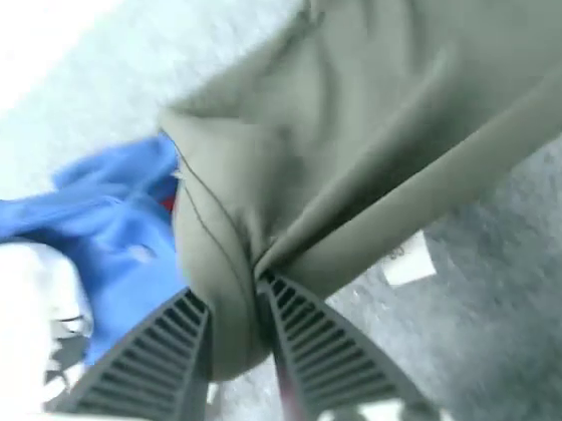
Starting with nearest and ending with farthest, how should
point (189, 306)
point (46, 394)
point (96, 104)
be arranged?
point (189, 306) → point (46, 394) → point (96, 104)

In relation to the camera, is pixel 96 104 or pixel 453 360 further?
pixel 96 104

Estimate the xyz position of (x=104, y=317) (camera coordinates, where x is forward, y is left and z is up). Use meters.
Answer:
(0.271, 0.106, -0.064)

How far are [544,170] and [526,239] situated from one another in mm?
42

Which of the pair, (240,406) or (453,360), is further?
(240,406)

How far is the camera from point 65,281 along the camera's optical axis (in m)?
0.253

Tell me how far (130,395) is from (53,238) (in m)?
0.196

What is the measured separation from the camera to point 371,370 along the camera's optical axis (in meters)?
0.090

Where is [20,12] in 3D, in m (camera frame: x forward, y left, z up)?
(0.442, 0.259, 0.197)

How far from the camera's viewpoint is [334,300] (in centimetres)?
30.0

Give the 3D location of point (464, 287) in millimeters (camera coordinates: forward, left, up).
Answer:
(272, -108, -45)

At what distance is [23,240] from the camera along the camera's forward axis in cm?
23.8

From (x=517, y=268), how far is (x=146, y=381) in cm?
23.8

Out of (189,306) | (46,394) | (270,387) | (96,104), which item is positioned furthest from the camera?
(96,104)

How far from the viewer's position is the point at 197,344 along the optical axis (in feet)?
0.324

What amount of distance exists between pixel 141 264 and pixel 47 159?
0.252 meters

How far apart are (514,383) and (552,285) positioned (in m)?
0.058

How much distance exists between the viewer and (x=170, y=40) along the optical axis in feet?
1.372

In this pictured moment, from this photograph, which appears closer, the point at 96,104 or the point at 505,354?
the point at 505,354

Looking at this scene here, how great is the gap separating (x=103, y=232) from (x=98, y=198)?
0.99 inches

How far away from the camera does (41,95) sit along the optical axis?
1.575 ft

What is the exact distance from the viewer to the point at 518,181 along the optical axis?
27.4cm

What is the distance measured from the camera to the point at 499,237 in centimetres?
27.1
